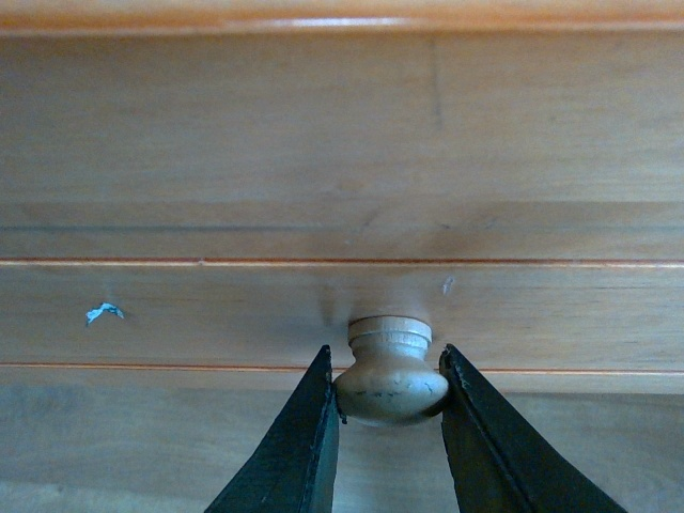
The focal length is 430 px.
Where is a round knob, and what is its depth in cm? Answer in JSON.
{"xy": [390, 387], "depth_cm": 8.1}
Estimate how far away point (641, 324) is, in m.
0.087
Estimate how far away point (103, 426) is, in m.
0.398
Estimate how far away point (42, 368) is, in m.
0.129
